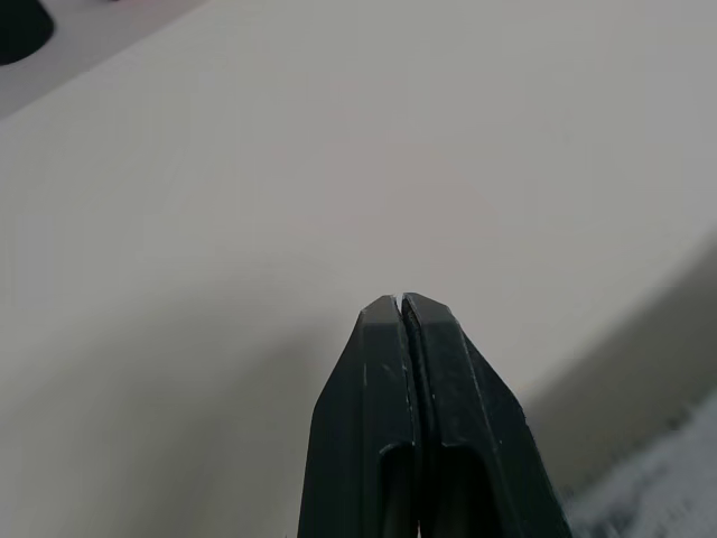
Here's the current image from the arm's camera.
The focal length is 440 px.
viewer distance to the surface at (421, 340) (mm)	72
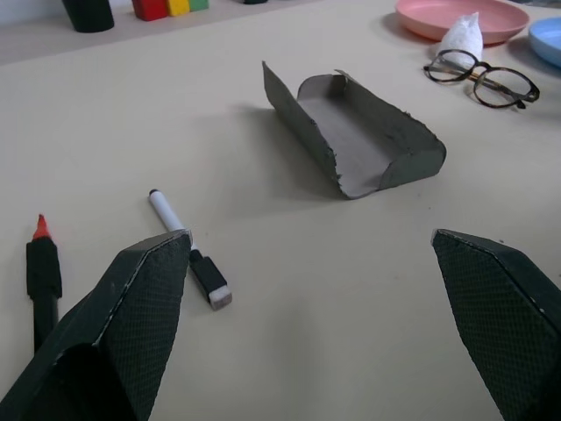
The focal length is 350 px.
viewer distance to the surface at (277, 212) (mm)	243
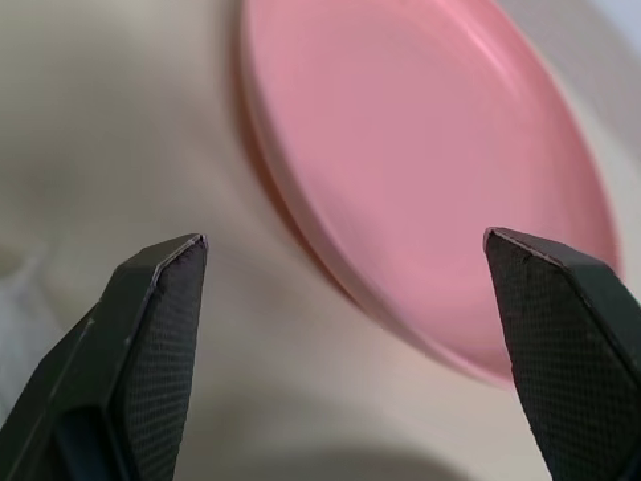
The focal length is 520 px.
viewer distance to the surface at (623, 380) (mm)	64
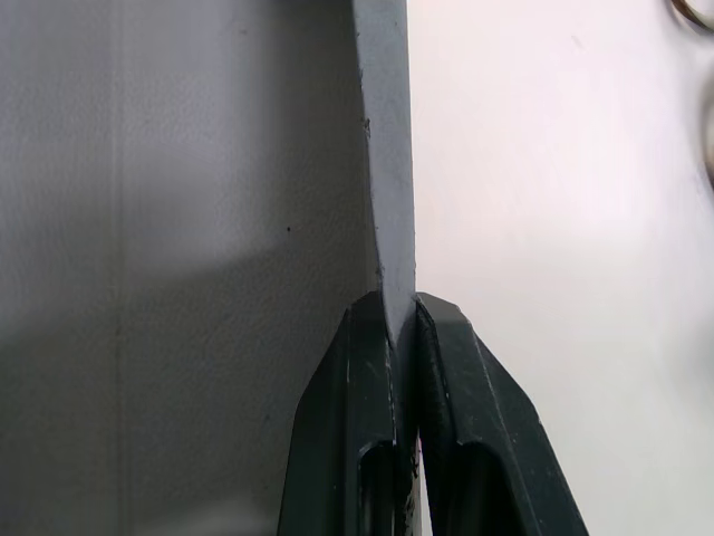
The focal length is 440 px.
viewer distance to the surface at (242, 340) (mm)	107
